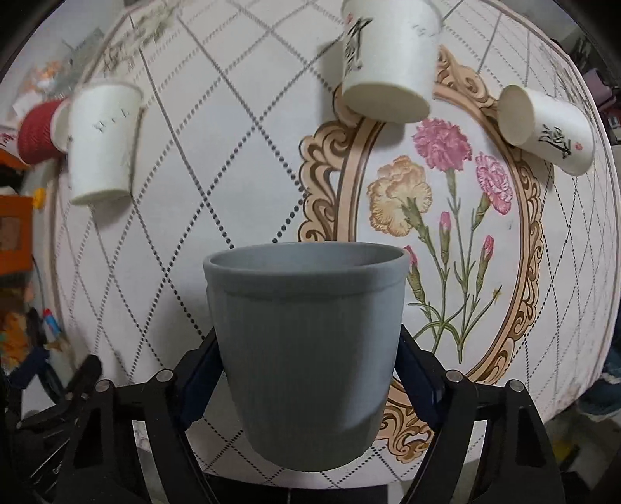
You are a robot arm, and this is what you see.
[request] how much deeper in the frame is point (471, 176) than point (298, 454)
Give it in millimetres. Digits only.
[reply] 57
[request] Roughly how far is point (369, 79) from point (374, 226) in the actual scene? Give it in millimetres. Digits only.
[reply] 86
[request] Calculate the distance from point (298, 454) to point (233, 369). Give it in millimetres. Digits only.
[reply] 47
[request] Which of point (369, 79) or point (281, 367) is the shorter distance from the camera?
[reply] point (281, 367)
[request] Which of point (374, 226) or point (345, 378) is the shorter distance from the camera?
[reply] point (345, 378)
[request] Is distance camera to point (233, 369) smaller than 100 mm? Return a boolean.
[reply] true
